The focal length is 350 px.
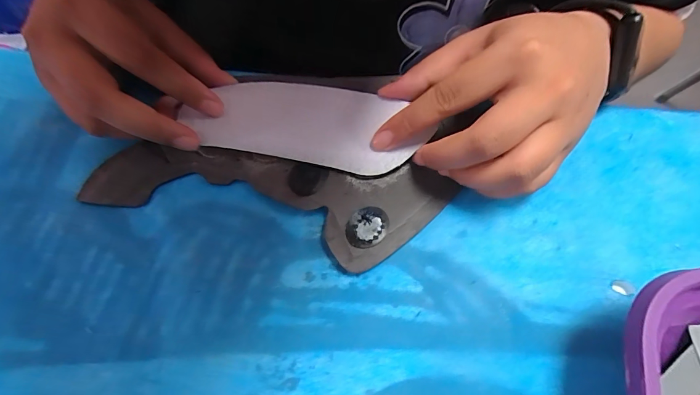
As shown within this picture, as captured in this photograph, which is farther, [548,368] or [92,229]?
[92,229]

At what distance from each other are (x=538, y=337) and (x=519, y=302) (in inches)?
0.67

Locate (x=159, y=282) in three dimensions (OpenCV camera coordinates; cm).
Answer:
(-9.5, 4.2, 17.4)

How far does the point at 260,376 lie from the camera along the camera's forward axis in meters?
0.157

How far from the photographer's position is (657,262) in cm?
17.9

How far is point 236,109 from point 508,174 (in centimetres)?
15.1

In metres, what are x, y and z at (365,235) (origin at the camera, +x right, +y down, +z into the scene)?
(0.008, 0.019, 0.176)

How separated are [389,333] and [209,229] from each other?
4.16 inches

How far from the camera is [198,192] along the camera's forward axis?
19.4 centimetres

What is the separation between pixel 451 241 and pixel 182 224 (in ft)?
0.467

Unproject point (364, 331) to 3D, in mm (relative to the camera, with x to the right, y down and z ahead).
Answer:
(7, 64, 166)

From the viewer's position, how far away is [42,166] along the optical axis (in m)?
0.203

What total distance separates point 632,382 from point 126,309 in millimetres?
214

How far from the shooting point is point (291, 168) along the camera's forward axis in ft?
0.632

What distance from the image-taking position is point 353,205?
18.4 centimetres

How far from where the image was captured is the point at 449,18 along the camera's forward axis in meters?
0.253

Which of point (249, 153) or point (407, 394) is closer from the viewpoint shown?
point (407, 394)

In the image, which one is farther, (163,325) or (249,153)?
(249,153)

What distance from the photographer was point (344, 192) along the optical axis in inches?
7.39

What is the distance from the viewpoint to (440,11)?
0.249 m

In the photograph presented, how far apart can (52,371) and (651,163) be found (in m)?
0.327
